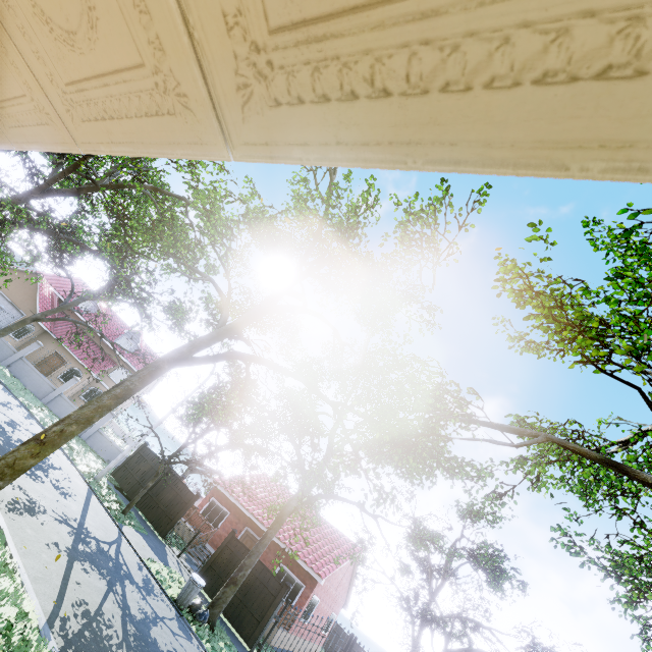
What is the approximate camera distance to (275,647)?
16781mm

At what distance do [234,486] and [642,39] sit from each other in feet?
91.9

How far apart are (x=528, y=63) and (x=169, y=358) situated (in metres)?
9.69

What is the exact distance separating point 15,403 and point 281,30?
2392 cm

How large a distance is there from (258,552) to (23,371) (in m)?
21.9

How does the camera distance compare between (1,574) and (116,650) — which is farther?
(116,650)

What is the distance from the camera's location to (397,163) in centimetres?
58

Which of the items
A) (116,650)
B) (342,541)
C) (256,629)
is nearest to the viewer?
(116,650)

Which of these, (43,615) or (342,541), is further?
(342,541)

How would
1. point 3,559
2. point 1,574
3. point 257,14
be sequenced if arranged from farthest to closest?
1. point 3,559
2. point 1,574
3. point 257,14

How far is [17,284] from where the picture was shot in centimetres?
2800

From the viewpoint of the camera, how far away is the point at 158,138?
0.98 meters

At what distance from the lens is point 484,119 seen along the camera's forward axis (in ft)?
1.53

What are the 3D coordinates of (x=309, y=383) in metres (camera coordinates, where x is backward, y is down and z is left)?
(-10.24, 1.81, 0.53)

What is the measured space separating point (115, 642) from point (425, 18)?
10960mm

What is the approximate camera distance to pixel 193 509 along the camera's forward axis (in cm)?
2328

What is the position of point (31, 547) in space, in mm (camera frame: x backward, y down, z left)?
(-7555, 5135, 6835)

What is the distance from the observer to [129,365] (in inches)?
1359

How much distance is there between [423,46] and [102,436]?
1185 inches

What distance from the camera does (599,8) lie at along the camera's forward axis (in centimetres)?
35

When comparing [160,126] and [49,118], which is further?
[49,118]

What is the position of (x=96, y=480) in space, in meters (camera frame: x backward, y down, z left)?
(-16.44, 7.78, 11.58)

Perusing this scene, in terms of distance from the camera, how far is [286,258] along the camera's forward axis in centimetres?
1503
